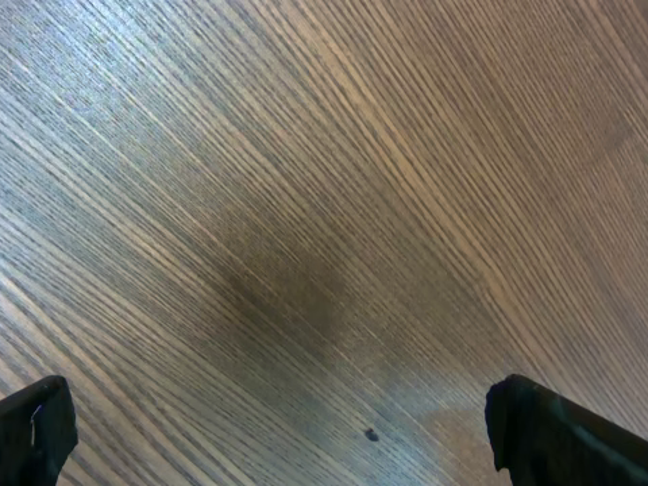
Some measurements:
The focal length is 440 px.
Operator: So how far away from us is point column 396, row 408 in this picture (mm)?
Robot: 190mm
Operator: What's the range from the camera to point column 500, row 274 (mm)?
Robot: 195mm
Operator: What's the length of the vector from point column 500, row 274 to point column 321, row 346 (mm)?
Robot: 84mm
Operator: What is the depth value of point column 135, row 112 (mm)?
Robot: 139mm
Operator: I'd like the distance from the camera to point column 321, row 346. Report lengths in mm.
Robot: 175mm
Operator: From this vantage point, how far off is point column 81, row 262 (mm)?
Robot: 141mm
